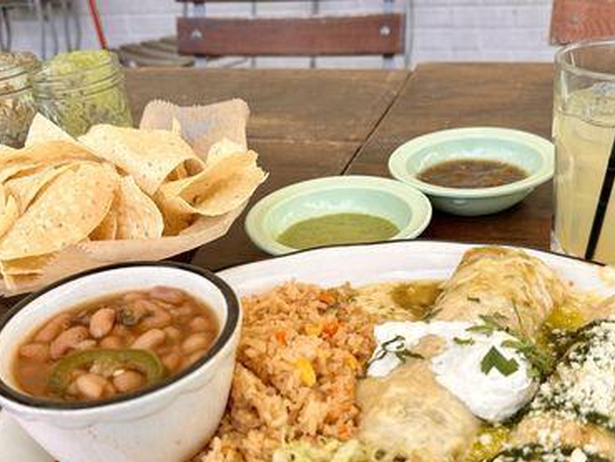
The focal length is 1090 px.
### Checking: how far is the spot at (145,195) from my camera right now?
a) 1.069 m
b) 2.061 m
c) 0.287 m
d) 0.554 m
d)

### closer to camera: the green ceramic bowl located at (336,201) or the white ceramic bowl located at (130,416)?
a) the white ceramic bowl
b) the green ceramic bowl
a)

### does the spot at (496,391) exceed 0.36 m in distance from the camera
a) No
b) Yes
b)

### Straight-line distance, the white ceramic bowl located at (130,416) to the green ceramic bowl located at (336,201)?
a) 0.466 m
b) 0.263 m
c) 0.825 m
b)

### Tell me how far into the scene the spot at (494,354) sits, measured from the camera.
a) 0.475 m
b) 0.966 m
a)

